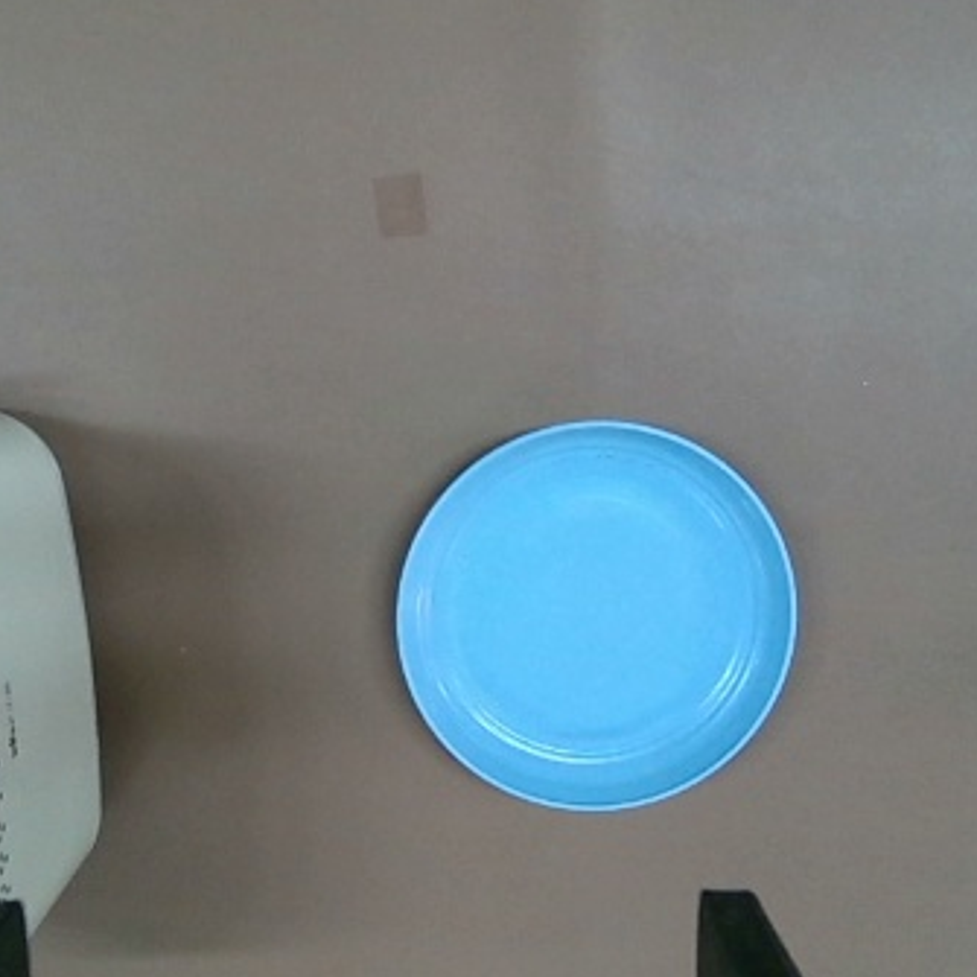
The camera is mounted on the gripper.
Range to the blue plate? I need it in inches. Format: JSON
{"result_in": 22.6}

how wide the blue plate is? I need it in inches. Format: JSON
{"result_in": 7.8}

